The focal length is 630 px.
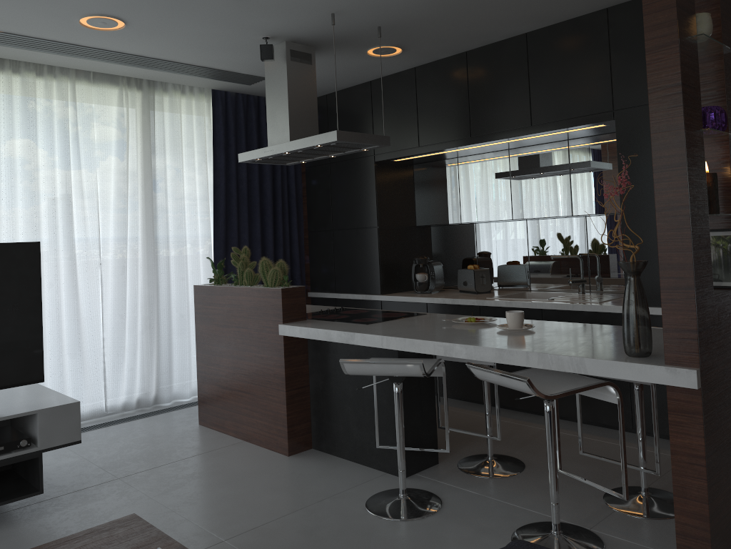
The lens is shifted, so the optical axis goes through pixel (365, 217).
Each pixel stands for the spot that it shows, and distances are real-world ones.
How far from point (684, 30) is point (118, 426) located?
4.19 m

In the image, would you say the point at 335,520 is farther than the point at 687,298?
Yes

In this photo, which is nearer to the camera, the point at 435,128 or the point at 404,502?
the point at 404,502

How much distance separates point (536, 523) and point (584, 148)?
264cm

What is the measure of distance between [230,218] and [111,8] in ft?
7.50

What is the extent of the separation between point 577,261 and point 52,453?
3.76 meters

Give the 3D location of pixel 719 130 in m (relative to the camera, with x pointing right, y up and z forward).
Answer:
(1.27, 0.31, 2.25)

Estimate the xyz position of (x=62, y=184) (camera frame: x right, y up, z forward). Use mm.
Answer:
(-2182, 245, 4540)

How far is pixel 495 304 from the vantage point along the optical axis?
437 centimetres

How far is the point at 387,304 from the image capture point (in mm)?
5160

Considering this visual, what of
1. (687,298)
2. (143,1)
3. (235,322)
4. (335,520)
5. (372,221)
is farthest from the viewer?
(372,221)

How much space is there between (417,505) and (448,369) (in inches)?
75.3

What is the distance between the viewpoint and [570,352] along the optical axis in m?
2.40

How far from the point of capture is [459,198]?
5217 millimetres

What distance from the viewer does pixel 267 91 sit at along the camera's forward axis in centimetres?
430

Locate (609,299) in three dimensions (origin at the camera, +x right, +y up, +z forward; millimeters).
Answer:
(1562, -523, 4040)

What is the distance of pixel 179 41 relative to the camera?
160 inches

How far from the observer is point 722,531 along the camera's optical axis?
6.82ft

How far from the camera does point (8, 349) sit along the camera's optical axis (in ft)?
10.0

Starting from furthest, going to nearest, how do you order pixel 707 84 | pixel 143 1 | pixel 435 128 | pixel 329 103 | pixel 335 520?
1. pixel 329 103
2. pixel 435 128
3. pixel 143 1
4. pixel 335 520
5. pixel 707 84

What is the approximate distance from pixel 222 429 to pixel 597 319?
8.21ft

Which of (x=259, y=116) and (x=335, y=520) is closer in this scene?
(x=335, y=520)

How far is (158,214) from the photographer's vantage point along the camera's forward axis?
5.05 m
